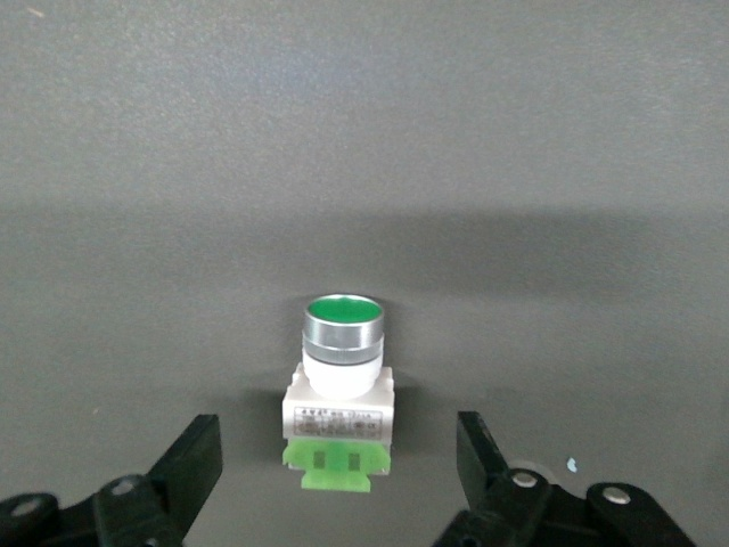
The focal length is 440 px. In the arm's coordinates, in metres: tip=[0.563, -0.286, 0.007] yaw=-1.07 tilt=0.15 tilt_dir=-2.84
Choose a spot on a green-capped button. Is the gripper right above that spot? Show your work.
Green-capped button: pixel (337, 394)
Going straight down, the gripper lands at: (340, 445)
Gap right in the image ≈ 0.001 m
Gap up in the image ≈ 0.027 m
Image right, in the arm's axes = (cos(yaw), sin(yaw)) = (cos(-1.07), sin(-1.07)) = (0.480, -0.877)
Image up, in the arm's axes = (-sin(yaw), cos(yaw)) = (0.877, 0.480)
Move = gap right · image right + gap up · image up = 0.001 · (0.480, -0.877) + 0.027 · (0.877, 0.480) = (0.024, 0.012) m
Goal = tip + move = (0.563, -0.286) + (0.024, 0.012) = (0.587, -0.274) m
Length of the move = √(0.024² + 0.012²) = 0.027 m
Lined up (within 0.02 m)? 0.027 ≥ 0.02, so no
